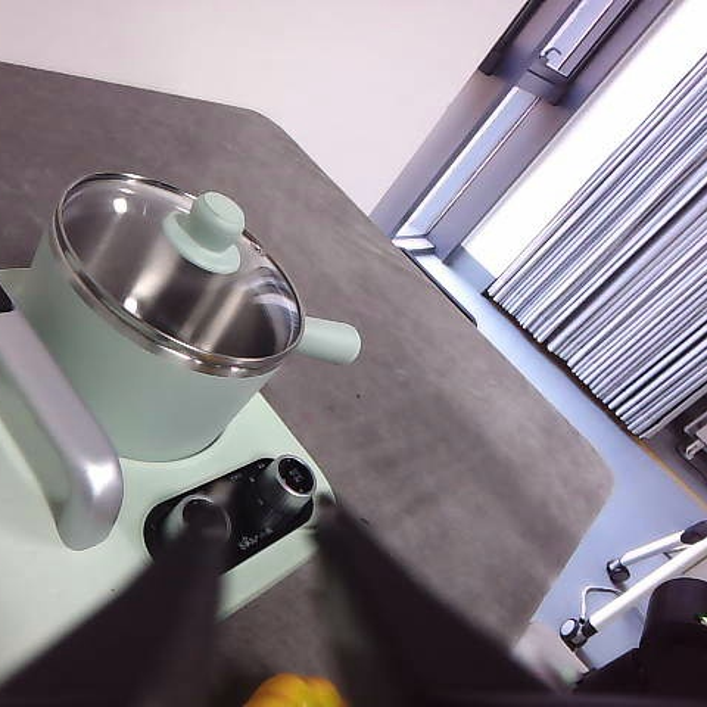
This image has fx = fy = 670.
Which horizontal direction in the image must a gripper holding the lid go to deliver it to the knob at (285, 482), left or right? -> right
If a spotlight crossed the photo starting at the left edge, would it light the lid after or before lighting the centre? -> before
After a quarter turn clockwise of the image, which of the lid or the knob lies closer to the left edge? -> the knob
